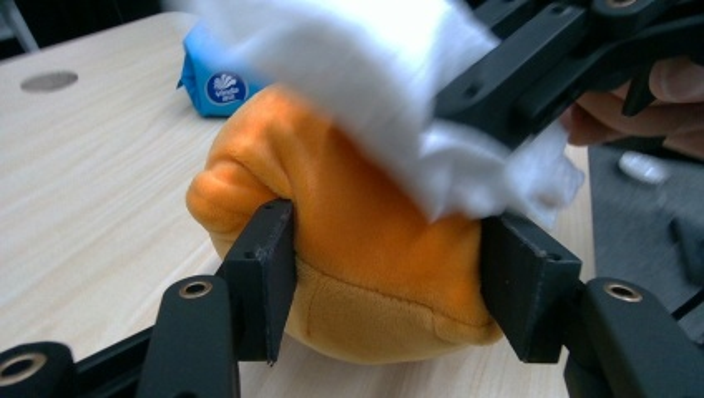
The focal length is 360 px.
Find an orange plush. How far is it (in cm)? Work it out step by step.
Location: (389, 307)
Edge pixels: (210, 157), (480, 344)
Apparent size = √((480 − 210)² + (344 − 157)²) = 328 px
True size ≈ 8.9 cm
Depth = focal length × true size / apparent size = 360 × 8.9 / 328 = 9.8 cm
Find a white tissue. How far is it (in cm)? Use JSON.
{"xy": [367, 53], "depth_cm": 5.3}
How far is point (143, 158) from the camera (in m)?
0.284
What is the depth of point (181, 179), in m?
0.267
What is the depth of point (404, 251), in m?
0.087
